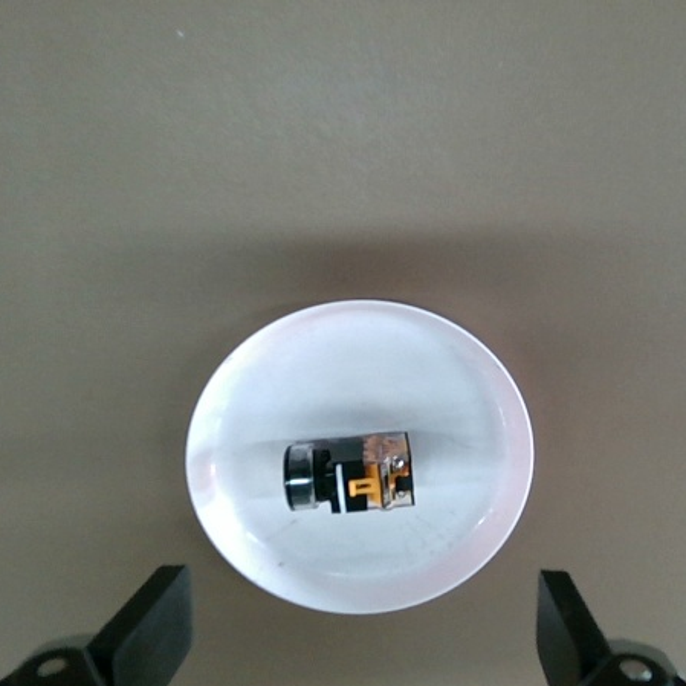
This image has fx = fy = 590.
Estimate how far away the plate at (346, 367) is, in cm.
31.6
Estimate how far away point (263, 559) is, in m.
0.342
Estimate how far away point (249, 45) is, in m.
0.270
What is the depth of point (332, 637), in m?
0.372
